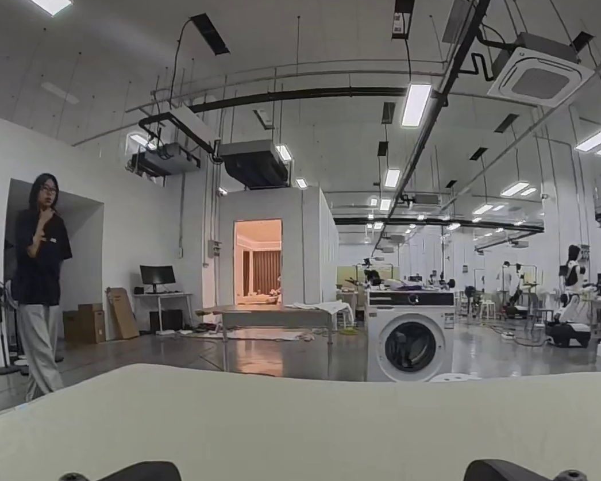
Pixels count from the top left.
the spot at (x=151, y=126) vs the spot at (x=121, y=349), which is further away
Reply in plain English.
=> For the spot at (x=151, y=126) versus the spot at (x=121, y=349), the deeper object is the spot at (x=151, y=126).
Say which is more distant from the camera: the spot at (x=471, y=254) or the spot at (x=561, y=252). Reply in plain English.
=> Between the spot at (x=561, y=252) and the spot at (x=471, y=254), the one that lies farther from the camera is the spot at (x=471, y=254).
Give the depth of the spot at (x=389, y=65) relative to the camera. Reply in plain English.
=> The camera depth at the spot at (x=389, y=65) is 5.66 meters.
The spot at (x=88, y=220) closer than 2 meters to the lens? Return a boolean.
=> false
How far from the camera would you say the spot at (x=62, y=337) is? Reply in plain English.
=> The depth of the spot at (x=62, y=337) is 4.82 meters.
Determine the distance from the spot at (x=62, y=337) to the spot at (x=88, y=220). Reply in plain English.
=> The distance separating the spot at (x=62, y=337) and the spot at (x=88, y=220) is roughly 2.18 meters.
